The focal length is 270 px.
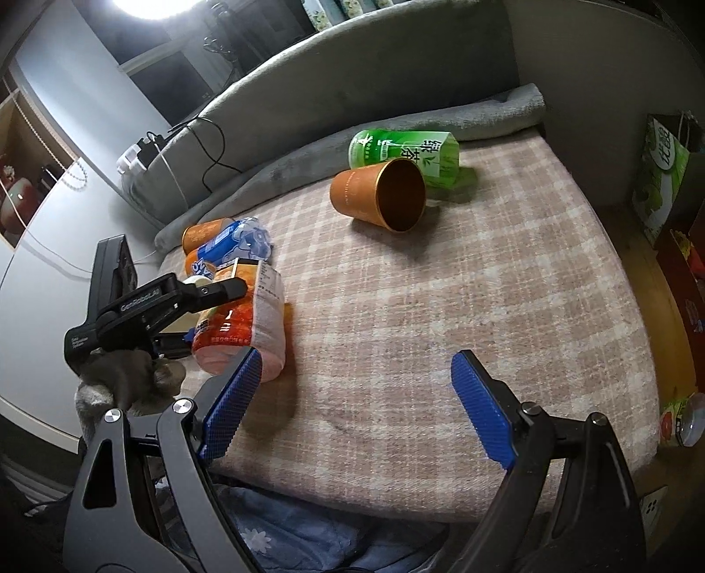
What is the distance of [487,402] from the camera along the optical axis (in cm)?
7.5

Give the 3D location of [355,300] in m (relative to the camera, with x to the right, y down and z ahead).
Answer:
(0.002, 0.020, 0.244)

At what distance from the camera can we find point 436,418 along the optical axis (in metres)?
0.159

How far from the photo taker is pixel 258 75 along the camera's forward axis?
0.288m

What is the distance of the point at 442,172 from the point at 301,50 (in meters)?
0.251

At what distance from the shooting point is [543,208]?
7.86 inches

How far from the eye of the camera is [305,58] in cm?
26.7

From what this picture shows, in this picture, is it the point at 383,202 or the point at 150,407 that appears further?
the point at 383,202

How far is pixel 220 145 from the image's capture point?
0.388 metres

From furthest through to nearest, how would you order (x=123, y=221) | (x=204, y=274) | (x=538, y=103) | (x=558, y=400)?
(x=123, y=221) > (x=204, y=274) > (x=538, y=103) > (x=558, y=400)

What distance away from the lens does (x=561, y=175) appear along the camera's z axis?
7.99 inches

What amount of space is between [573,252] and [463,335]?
118mm

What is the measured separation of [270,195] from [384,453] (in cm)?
40.2

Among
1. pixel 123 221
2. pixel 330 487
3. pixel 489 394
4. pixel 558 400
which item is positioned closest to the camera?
pixel 489 394

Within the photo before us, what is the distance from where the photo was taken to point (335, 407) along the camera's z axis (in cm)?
19.4

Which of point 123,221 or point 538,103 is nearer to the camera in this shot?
point 538,103

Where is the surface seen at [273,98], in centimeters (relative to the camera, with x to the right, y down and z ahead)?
(-11.6, -26.2, 32.0)

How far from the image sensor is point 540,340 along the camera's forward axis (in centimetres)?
15.1

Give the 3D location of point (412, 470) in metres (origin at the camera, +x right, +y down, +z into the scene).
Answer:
(0.039, 0.128, 0.145)

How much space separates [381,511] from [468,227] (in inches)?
9.66

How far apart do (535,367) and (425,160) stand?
203 millimetres

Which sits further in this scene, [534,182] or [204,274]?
[204,274]

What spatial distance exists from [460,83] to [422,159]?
0.165m
